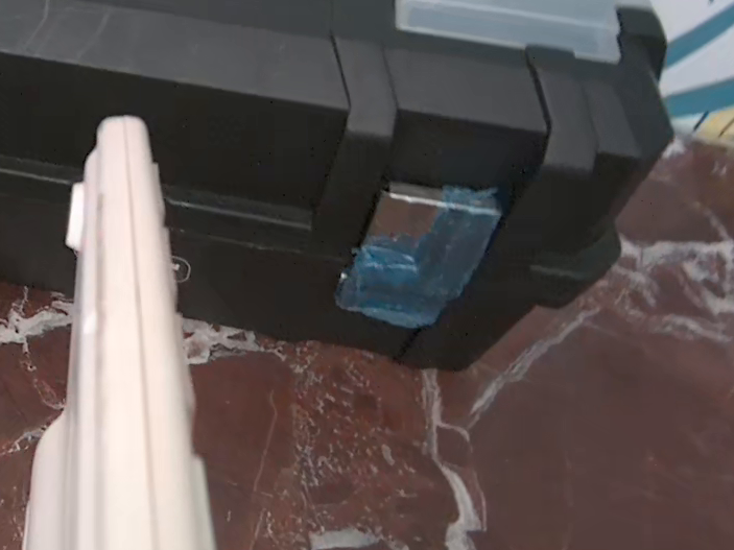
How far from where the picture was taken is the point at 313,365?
40.4 centimetres

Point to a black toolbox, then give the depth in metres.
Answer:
(169, 60), 0.254 metres

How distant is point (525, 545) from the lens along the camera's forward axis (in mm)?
387

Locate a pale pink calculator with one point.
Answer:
[133,460]

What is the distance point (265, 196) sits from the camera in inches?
11.90

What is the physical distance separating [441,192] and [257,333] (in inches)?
5.63

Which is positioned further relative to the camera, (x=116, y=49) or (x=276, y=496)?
(x=276, y=496)

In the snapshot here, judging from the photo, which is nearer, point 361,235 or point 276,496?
point 361,235

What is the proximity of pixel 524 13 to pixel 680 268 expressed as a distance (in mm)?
270

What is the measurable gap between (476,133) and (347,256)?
0.070 m

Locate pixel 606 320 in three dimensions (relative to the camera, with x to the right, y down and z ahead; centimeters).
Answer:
(12.7, 2.4, 48.1)

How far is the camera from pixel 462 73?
0.282m

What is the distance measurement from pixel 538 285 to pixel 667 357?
6.89 inches

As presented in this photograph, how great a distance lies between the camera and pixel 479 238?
0.312 m

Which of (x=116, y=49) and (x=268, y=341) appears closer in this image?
(x=116, y=49)

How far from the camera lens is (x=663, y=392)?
46.4cm

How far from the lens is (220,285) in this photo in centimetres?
35.3

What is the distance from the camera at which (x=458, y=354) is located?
405 millimetres

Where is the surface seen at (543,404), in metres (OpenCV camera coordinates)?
(0.086, 0.065, 0.435)
